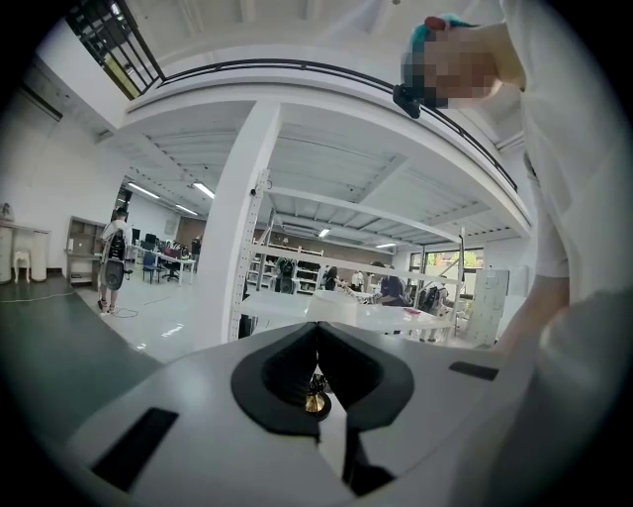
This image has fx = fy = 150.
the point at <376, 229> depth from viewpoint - 151.8 cm
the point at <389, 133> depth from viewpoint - 104.8 cm
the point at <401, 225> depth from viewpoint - 119.0 cm
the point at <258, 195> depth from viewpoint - 95.9 cm
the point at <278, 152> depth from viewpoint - 192.3 cm
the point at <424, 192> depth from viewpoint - 215.3 cm
